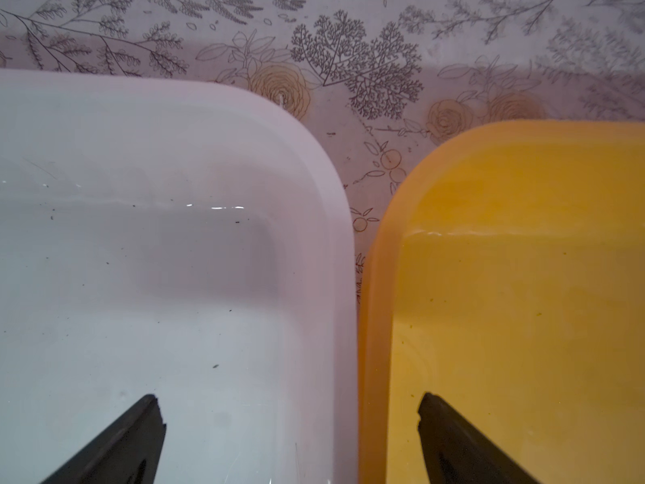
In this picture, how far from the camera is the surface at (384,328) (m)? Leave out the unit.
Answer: 0.087
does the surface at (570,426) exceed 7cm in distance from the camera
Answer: Yep
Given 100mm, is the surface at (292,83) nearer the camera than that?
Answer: Nope
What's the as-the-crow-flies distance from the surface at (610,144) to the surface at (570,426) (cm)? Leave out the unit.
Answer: 14.3
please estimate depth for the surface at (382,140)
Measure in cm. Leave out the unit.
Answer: 16.5
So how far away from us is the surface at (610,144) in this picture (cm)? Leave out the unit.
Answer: 9.9
